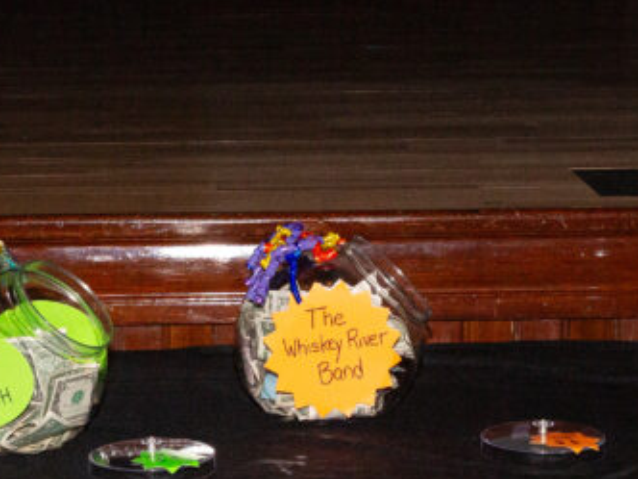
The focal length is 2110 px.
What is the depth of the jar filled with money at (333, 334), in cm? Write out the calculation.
Edge pixels: (299, 224), (299, 422)
Real span ≈ 15.4 cm
Span in the image = 422 − 224 = 198 px
Depth = focal length × real span / span in the image = 2110 × 15.4 / 198 = 164.1 cm
